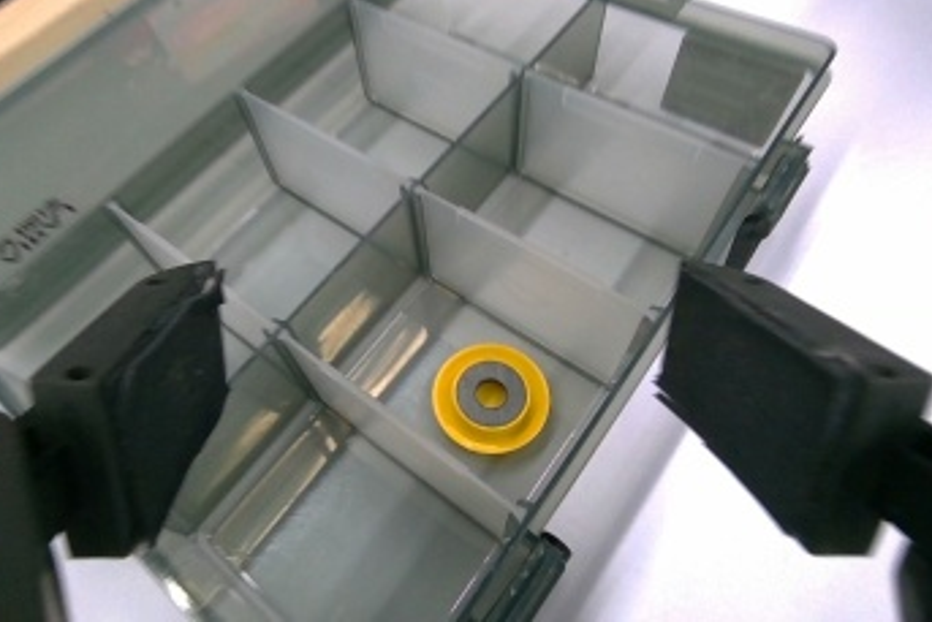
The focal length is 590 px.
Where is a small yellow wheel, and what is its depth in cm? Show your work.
Position in the image: (490, 384)
Endpoints: (433, 399), (547, 399)
Span in the image = 547 - 433 = 114 px
Actual span ≈ 2.9 cm
Depth = focal length * actual span / span in the image = 590 * 2.9 / 114 = 15.0 cm
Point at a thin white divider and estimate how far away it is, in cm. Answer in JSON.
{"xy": [411, 449], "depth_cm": 12.5}
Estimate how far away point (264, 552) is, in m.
0.144
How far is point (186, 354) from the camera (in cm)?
8.2
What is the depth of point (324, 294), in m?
0.136
